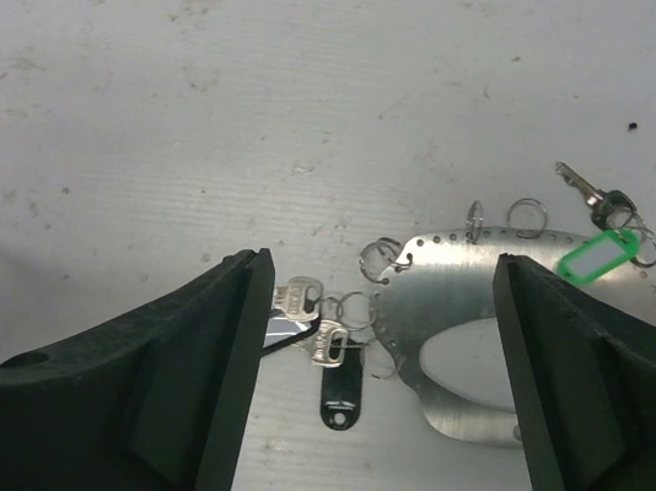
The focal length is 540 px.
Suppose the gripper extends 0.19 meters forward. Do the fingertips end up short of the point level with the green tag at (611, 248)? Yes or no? No
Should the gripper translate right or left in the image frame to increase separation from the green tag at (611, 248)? Left
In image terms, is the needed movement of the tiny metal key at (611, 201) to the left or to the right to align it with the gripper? Left
